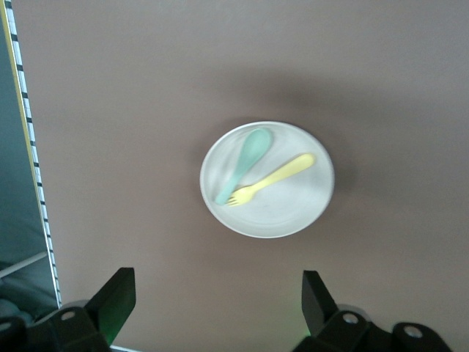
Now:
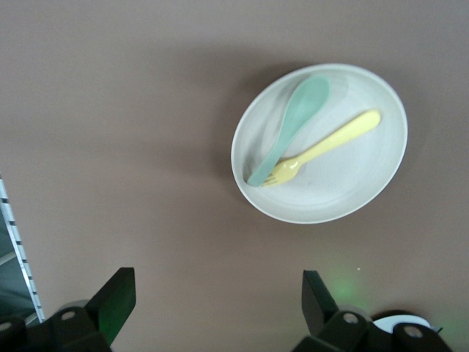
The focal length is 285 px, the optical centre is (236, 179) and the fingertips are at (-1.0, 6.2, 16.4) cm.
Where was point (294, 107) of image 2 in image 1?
[247, 148]
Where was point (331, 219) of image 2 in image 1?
[283, 235]
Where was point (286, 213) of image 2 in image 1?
[248, 229]
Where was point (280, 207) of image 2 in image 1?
[242, 223]
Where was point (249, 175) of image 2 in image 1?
[216, 196]
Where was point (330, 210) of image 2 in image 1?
[283, 228]
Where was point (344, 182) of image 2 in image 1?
[292, 207]
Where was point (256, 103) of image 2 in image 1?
[221, 142]
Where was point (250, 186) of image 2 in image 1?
[217, 205]
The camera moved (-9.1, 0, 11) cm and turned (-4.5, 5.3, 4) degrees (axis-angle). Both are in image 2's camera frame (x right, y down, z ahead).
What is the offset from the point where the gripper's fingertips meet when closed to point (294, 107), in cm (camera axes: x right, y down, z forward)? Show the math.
In image 1: (247, 148)
Lens distortion: small
Corrected for the turn = (247, 148) rotated by (4.5, -5.3, -4) degrees = (218, 125)
Shift in x = 218 - 294 = -76 px
Pixels from centre = 218 - 236 = -18 px
Depth = (focal length × move right - pixels from centre × move ahead) / shift = (285 × (-9.1) - (-18) × 11) / (-76) = (-2593.5 - (-198)) / (-76) = -2395.5 / (-76) = 31.5 cm
Right of the camera = (x - centre x) × depth / focal length = (294 - 236) × 31.5 / 285 = 6.4 cm
Down from the camera = (y - centre y) × depth / focal length = (107 - 179) × 31.5 / 285 = -8.0 cm
Offset = (right, down, depth) - fingertips = (6.4, -8.0, 31.5) - (-1.0, 6.2, 16.4) = (7.4, -14.2, 15.1) cm
Between the fingers? no
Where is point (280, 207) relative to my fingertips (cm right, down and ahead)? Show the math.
In image 1: (242, 223)
Lens distortion: small
Corrected for the turn = (242, 223) rotated by (4.5, -5.3, -4) degrees = (218, 201)
Shift in x = 218 - 280 = -62 px
Pixels from centre = 218 - 236 = -18 px
Depth = (focal length × move right - pixels from centre × move ahead) / shift = (285 × (-9.1) - (-18) × 11) / (-62) = (-2593.5 - (-198)) / (-62) = -2395.5 / (-62) = 38.6 cm
Right of the camera = (x - centre x) × depth / focal length = (280 - 236) × 38.6 / 285 = 6.0 cm
Down from the camera = (y - centre y) × depth / focal length = (207 - 179) × 38.6 / 285 = 3.8 cm
Offset = (right, down, depth) - fingertips = (6.0, 3.8, 38.6) - (-1.0, 6.2, 16.4) = (7.0, -2.4, 22.2) cm
Between the fingers? no
